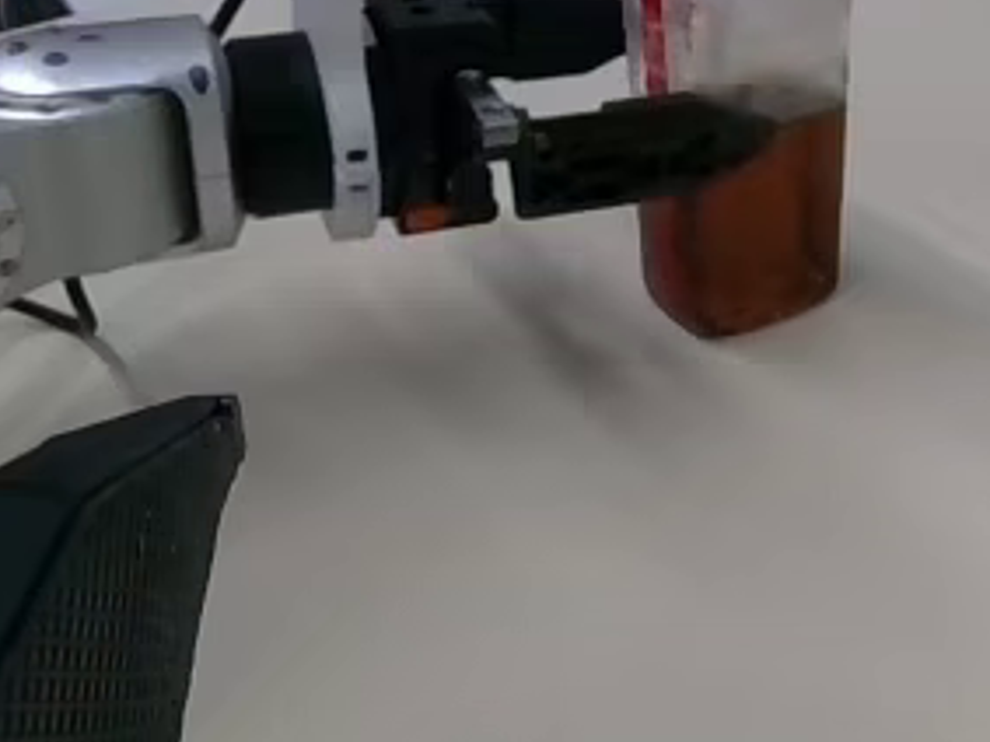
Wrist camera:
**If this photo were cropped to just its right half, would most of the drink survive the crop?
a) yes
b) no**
a

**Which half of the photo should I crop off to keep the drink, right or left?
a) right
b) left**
b

